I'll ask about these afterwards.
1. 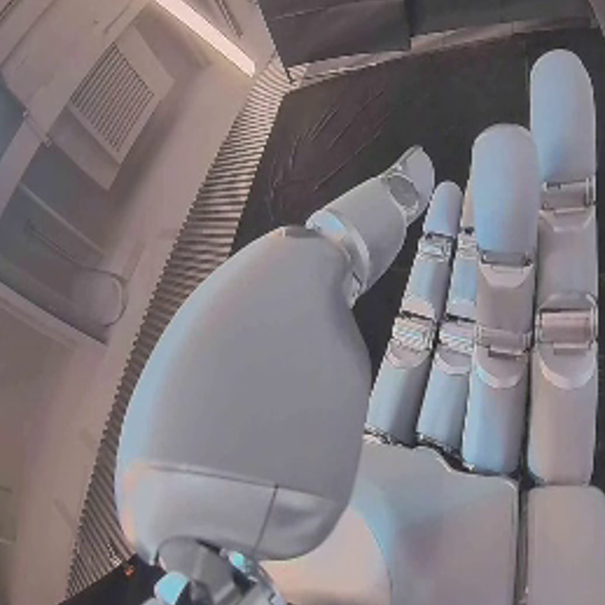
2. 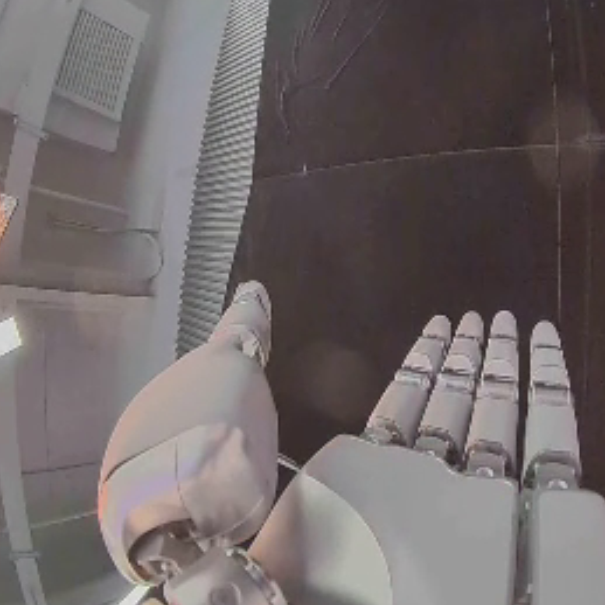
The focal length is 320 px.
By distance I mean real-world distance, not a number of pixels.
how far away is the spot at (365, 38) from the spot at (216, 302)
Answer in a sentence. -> It comes to 87.8 centimetres.
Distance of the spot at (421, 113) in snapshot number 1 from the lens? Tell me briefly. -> Estimated at 87.3 centimetres.
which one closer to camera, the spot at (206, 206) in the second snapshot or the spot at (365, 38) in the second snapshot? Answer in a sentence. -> That would be the spot at (365, 38) in the second snapshot.
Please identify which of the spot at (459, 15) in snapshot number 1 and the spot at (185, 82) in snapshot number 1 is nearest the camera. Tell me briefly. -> Should be the spot at (459, 15) in snapshot number 1.
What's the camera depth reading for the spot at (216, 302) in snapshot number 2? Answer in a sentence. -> I'd say 116.4 centimetres.
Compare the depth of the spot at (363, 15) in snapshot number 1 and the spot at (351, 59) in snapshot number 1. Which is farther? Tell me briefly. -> Farther: the spot at (351, 59) in snapshot number 1
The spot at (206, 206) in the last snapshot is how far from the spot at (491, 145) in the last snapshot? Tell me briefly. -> About 102.7 centimetres, straight-line.
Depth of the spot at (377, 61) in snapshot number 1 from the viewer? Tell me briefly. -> 108.6 centimetres.
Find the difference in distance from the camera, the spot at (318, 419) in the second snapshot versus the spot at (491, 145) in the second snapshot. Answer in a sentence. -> It's 26.4 centimetres farther away.
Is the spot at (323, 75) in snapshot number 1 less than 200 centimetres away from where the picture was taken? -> yes
